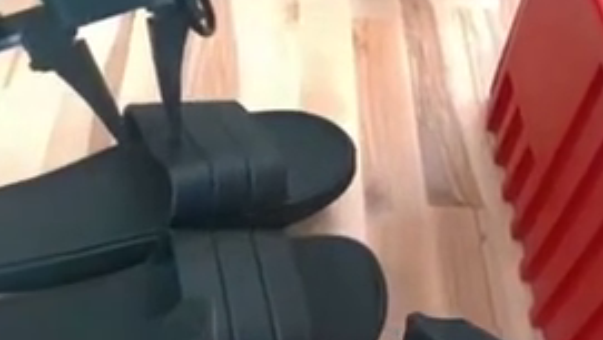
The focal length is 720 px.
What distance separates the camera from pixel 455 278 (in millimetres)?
466

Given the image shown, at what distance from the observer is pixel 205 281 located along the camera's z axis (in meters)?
0.371

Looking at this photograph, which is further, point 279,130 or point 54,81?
point 54,81

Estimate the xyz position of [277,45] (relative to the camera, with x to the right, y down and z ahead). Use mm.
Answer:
(-21, -99, 582)

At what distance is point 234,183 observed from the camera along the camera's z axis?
1.353 ft

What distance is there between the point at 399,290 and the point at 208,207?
136mm

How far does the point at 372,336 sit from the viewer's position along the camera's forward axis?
16.21 inches

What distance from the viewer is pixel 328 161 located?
1.492 feet

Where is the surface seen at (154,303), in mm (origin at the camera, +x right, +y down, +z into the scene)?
(-84, 75, 399)

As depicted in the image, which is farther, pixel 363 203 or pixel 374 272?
pixel 363 203

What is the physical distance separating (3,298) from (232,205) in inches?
5.50

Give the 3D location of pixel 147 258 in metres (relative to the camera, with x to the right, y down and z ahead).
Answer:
(-0.091, 0.052, 0.414)

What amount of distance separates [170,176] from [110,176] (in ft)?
0.209

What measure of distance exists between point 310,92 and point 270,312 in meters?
0.224

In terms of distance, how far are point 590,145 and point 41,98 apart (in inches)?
14.48

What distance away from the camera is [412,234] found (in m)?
0.484

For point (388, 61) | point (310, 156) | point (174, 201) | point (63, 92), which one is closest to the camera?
point (174, 201)

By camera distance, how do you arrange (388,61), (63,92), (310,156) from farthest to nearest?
1. (388,61)
2. (63,92)
3. (310,156)

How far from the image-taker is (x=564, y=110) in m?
0.408

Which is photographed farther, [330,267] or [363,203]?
[363,203]

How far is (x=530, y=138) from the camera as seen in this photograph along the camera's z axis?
1.501ft

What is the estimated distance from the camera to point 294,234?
470 millimetres

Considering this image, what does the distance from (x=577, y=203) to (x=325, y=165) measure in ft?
0.473
